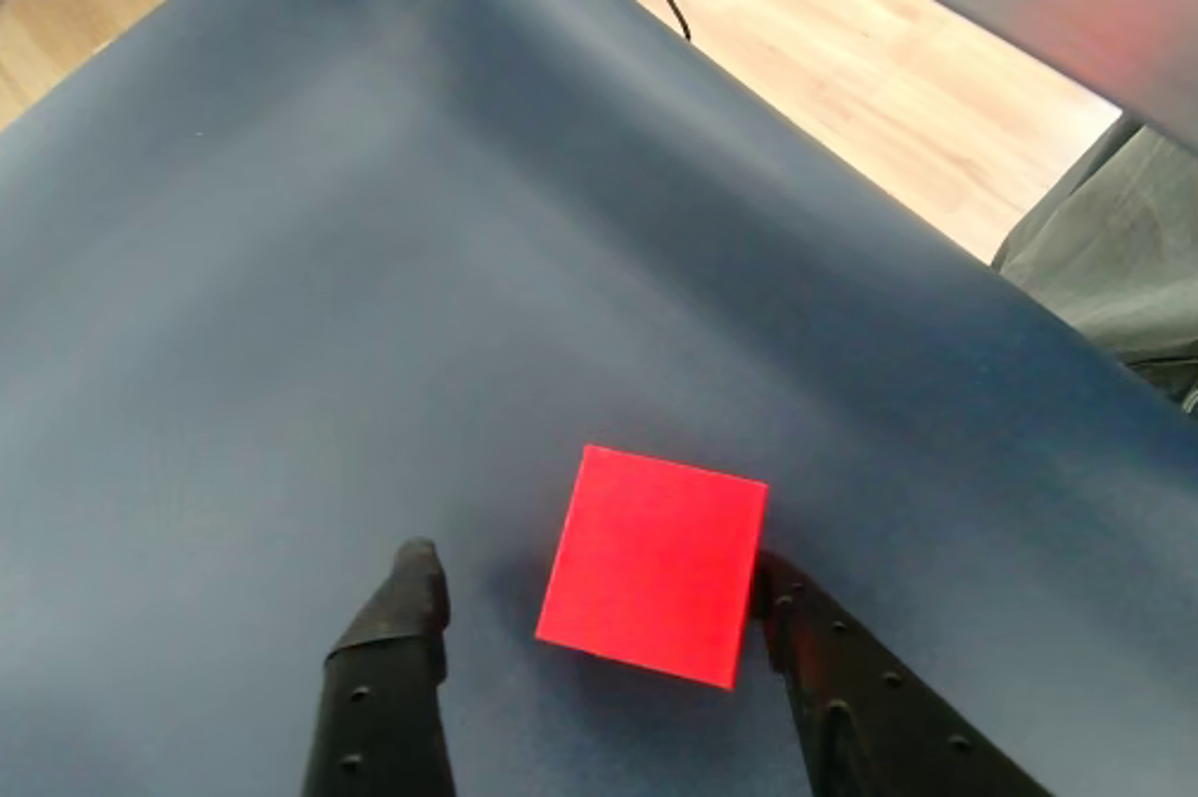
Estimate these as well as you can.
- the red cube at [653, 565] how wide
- Roughly 3.9 cm.
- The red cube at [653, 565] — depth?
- I'd estimate 11.7 cm.
